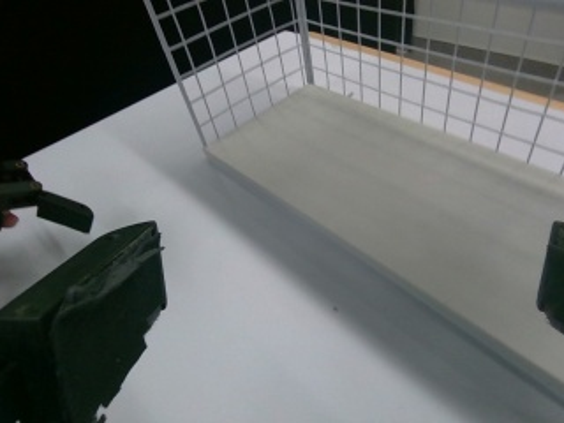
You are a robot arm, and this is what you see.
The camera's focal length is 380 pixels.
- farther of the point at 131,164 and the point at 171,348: The point at 131,164
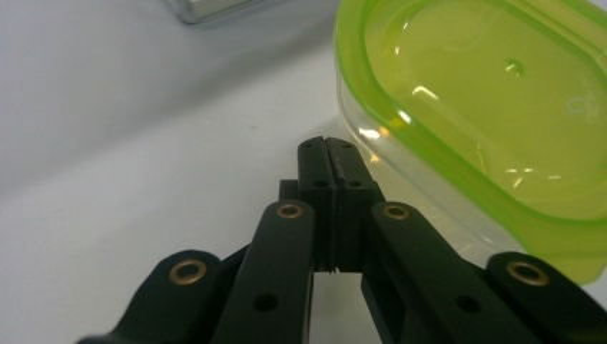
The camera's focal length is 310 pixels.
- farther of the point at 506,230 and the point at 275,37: The point at 275,37
